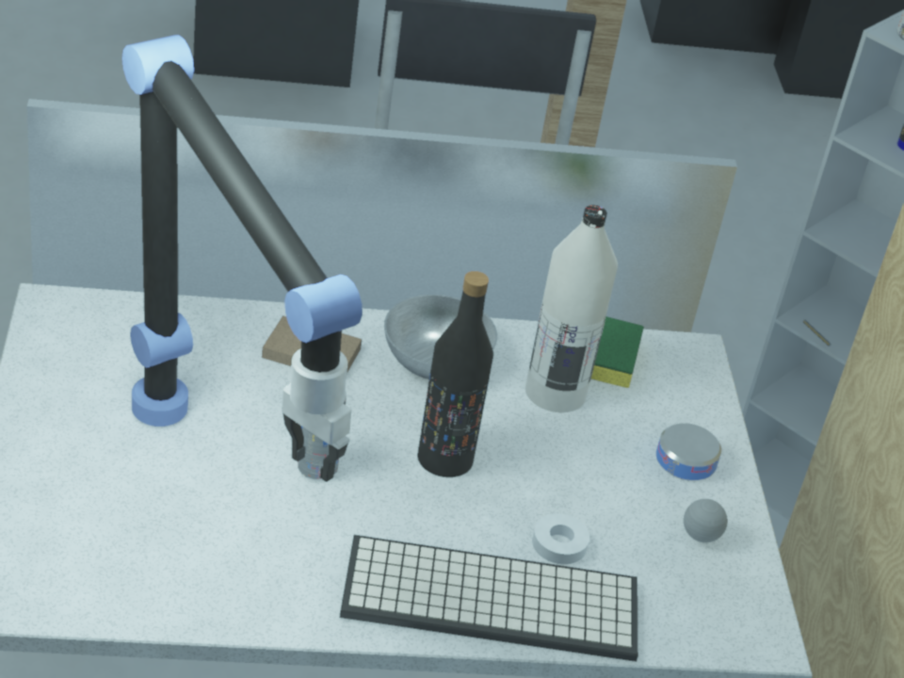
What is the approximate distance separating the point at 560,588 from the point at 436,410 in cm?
27.8

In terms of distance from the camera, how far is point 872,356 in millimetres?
2491

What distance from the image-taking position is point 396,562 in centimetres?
206.8

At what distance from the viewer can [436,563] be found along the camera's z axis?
6.808 feet

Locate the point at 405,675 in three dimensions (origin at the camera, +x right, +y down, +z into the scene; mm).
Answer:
(-85, 617, 3098)

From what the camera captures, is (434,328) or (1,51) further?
(1,51)

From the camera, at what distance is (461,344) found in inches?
82.50

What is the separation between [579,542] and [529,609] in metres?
0.14

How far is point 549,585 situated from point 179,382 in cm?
56.6

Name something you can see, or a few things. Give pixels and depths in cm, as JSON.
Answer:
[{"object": "keyboard", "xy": [492, 598], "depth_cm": 204.6}, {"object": "sponge", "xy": [617, 352], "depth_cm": 242.0}]

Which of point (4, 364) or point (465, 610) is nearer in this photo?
point (465, 610)

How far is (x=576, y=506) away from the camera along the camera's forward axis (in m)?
2.21

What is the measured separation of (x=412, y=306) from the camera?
2417mm

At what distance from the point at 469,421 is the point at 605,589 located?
0.28m

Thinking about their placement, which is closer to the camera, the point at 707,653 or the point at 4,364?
the point at 707,653

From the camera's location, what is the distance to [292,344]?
235.8cm

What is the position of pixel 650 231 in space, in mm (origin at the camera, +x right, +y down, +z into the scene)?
(308, -167, 2625)

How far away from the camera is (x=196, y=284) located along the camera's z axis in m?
2.65
